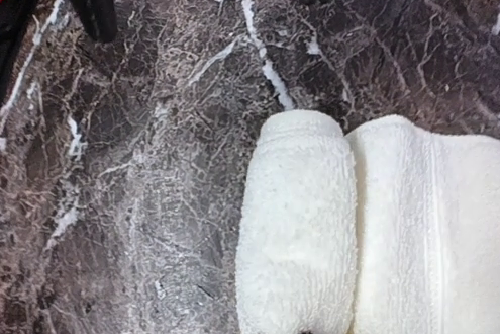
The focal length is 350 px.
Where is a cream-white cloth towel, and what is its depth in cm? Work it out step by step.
Position in the image: (296, 249)
Edges: (236, 263), (355, 263)
Apparent size = 355 - 236 = 119 px
Real size ≈ 3.6 cm
Depth = focal length × real size / apparent size = 350 × 3.6 / 119 = 10.6 cm
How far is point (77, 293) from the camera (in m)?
0.136
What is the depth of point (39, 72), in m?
0.193
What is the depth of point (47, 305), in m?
0.136
